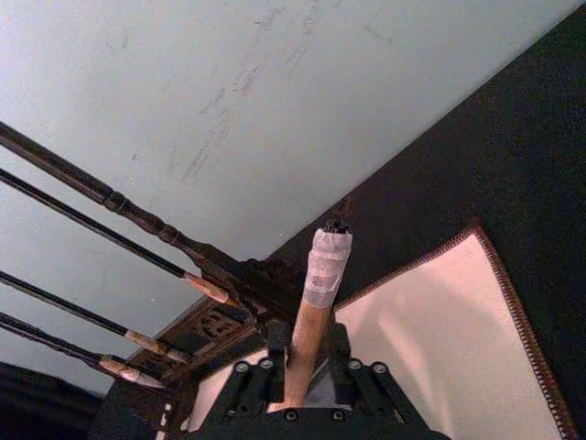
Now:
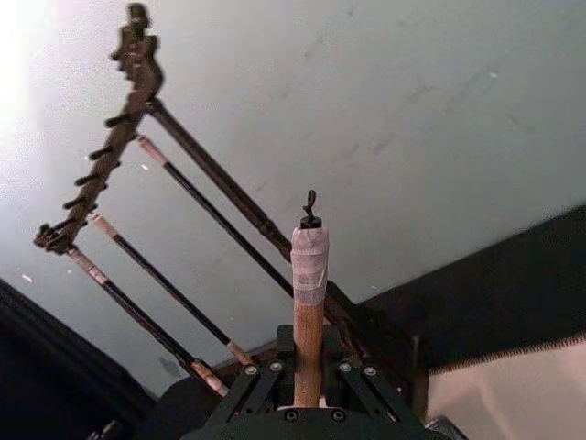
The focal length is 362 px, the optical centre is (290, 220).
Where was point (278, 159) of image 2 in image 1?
[143, 120]
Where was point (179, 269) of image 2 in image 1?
[77, 263]
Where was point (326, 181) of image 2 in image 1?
[201, 134]
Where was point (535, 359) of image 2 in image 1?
[419, 274]
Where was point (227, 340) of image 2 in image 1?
[123, 330]
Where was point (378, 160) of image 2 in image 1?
[249, 101]
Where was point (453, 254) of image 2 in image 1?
[347, 185]
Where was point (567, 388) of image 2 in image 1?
[445, 294]
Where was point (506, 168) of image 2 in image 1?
[377, 86]
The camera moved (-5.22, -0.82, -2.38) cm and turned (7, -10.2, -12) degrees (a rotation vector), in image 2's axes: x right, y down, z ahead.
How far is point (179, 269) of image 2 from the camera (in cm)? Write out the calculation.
Same point in image 1: (77, 263)
Lens distortion: small
Corrected for the turn = (77, 263) rotated by (-7, 10.2, 12) degrees = (145, 267)
Shift in x = 145 - 179 = -34 px
Pixels from centre = 145 - 290 = -145 px
Depth = (focal length * move right - pixels from centre * move ahead) / shift = (362 * (-5.22) - (-145) * (-2.38)) / (-34) = (-1889.64 - 345.1) / (-34) = -2234.74 / (-34) = 65.7 cm
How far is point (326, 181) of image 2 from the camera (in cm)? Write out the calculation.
Same point in image 1: (201, 134)
Lens distortion: small
Corrected for the turn = (201, 134) rotated by (-7, 10.2, 12) degrees = (282, 172)
Shift in x = 282 - 326 = -44 px
Pixels from centre = 282 - 290 = -8 px
Depth = (focal length * move right - pixels from centre * move ahead) / shift = (362 * (-5.22) - (-8) * (-2.38)) / (-44) = (-1889.64 - 19.04) / (-44) = -1908.68 / (-44) = 43.4 cm
